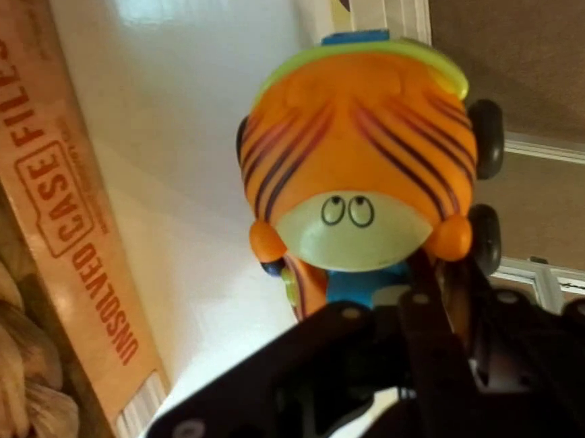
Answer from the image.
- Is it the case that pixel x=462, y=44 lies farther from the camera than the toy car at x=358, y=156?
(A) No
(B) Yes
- B
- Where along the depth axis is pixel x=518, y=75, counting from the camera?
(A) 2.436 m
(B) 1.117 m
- B
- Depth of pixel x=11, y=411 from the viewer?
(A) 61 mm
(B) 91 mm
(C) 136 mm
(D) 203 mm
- D
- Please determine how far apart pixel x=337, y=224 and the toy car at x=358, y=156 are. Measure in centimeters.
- 2.0 cm.
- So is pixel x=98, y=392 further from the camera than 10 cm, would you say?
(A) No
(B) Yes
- B
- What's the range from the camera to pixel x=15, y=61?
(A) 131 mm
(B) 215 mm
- B
